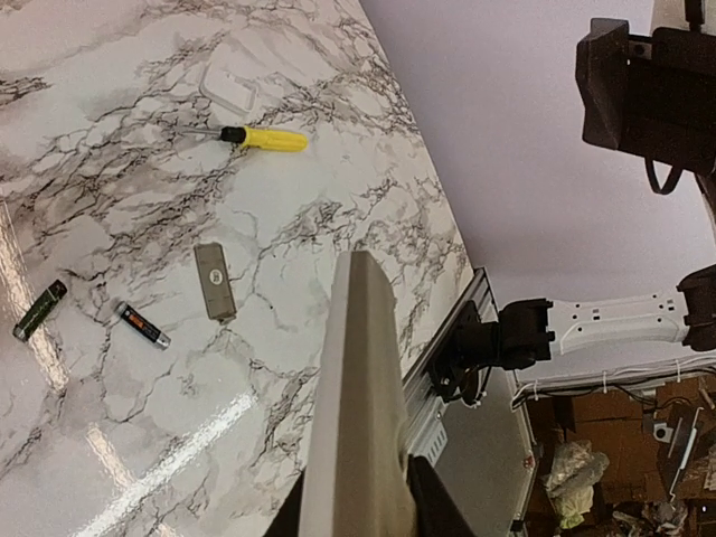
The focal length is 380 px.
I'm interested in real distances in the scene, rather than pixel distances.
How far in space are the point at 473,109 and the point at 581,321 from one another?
40.2 centimetres

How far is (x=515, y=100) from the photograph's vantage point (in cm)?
56.3

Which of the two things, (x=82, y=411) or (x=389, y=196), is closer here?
(x=82, y=411)

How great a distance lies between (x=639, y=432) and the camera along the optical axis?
1.815 m

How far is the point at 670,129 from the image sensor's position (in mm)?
131

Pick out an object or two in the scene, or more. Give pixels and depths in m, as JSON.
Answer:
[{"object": "flat grey cover plate", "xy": [215, 280], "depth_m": 0.266}, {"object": "yellow-handled screwdriver", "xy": [264, 138], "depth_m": 0.314}]

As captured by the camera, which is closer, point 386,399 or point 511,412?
point 386,399

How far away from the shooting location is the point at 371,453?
0.067 metres

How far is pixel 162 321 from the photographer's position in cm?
22.9

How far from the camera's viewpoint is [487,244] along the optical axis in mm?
696

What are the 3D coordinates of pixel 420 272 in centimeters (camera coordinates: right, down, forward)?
(7.6, -0.6, 51.8)

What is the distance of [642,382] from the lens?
597 mm

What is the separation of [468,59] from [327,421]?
670mm

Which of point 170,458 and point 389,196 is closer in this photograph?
point 170,458

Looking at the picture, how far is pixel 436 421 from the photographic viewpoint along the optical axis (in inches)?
18.53

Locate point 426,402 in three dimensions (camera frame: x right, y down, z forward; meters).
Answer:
(0.079, 0.161, 0.464)

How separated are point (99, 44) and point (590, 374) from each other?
0.906 m

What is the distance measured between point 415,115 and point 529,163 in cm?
22.7
